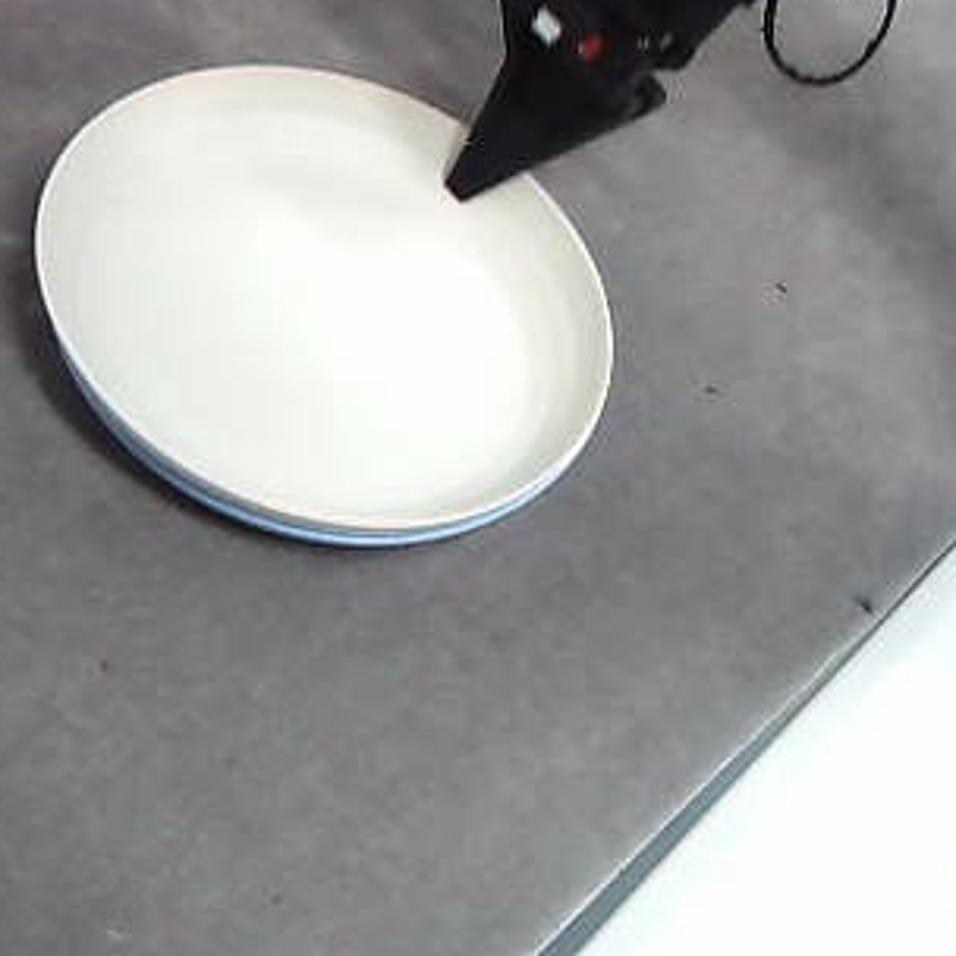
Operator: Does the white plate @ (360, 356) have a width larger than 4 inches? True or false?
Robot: True
